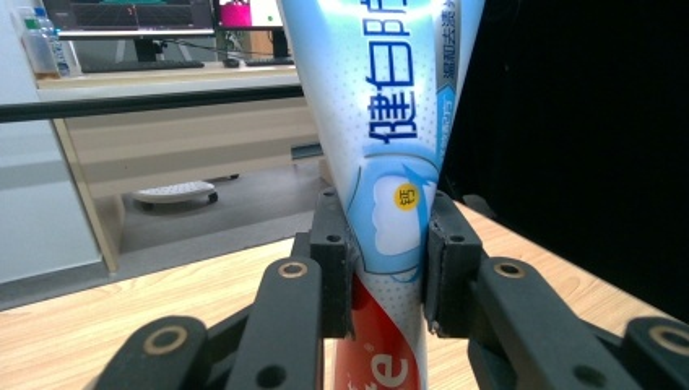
How far back from the lens is the surface at column 550, row 137 (cm)? Tell me briefly.

116.4 cm from the camera.

The surface at column 239, row 18 from the surface at column 317, row 249, distance (cm)? Tell me briefly.

Around 168.7 cm.

Checking: how far is the surface at column 205, row 197 from my camera right now (cm)? Tell me briefly.

About 200.0 cm.

Give me the range from the camera to the surface at column 571, row 109. (Unit: cm) Tell me briefly.

Approximately 107.9 cm.

